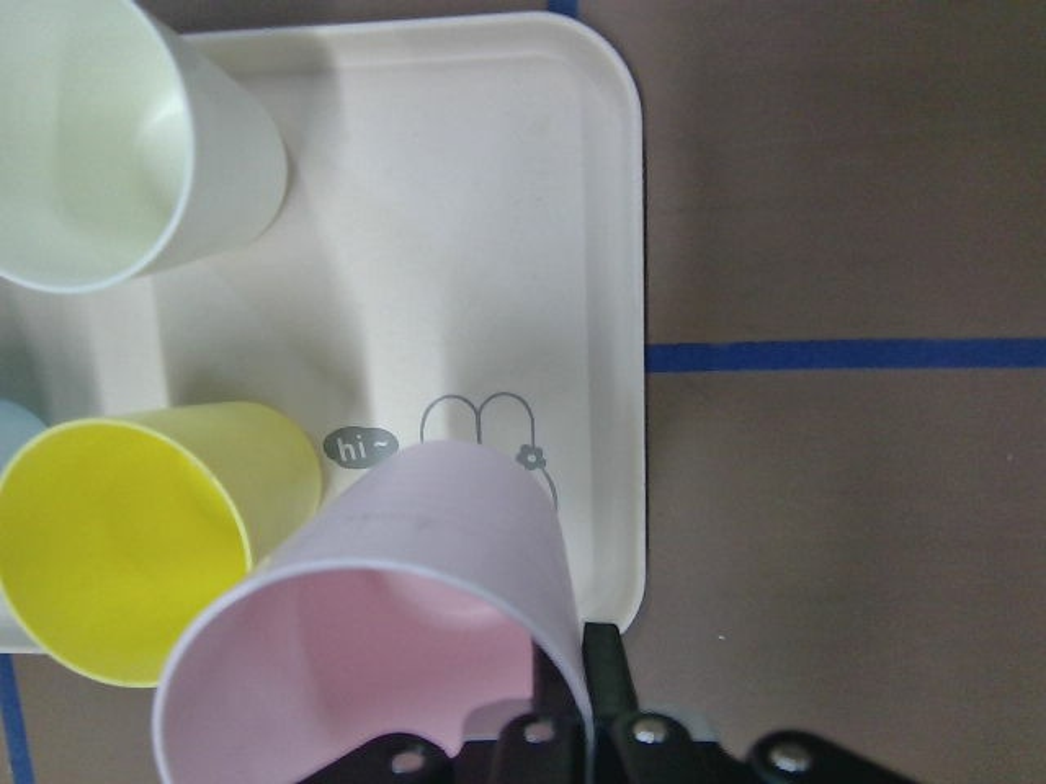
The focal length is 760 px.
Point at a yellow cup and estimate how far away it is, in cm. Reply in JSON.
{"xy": [136, 515], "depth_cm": 25.3}
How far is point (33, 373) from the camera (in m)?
0.285
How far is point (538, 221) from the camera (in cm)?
26.0
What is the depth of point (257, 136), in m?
0.231
